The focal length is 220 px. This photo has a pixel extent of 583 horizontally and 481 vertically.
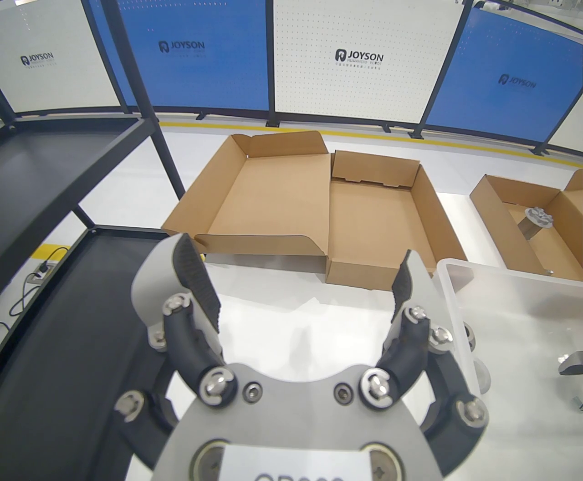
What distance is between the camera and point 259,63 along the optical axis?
169.2 cm

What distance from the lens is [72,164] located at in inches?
11.96

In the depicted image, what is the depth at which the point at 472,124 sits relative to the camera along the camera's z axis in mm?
1959

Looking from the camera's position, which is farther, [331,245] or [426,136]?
[426,136]

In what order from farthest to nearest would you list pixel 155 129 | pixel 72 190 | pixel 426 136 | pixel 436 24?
pixel 426 136 → pixel 436 24 → pixel 155 129 → pixel 72 190

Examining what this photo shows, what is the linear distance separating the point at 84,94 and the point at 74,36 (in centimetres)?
45.1

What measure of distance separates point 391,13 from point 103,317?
2.341m

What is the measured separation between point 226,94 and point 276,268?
2.086 metres

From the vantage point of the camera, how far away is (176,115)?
207.1cm

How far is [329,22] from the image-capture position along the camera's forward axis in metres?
1.496

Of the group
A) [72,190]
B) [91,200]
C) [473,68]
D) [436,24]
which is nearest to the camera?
[72,190]

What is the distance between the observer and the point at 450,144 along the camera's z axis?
2.065 m

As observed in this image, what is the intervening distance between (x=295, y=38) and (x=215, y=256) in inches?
78.05

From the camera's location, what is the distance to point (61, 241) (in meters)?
1.008

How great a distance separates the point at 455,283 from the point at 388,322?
112mm

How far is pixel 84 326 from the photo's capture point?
1.585 ft

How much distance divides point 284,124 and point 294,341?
2238 millimetres

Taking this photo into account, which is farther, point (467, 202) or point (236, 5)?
point (236, 5)

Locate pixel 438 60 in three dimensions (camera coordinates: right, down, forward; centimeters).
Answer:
(119.4, -144.6, 161.4)

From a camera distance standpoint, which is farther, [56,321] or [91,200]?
[91,200]

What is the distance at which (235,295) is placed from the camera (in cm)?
34.4

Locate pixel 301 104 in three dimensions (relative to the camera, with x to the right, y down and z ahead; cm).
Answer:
(11.8, -126.5, 198.0)

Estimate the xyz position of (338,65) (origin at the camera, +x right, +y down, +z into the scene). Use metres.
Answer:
(0.406, -1.441, 1.725)
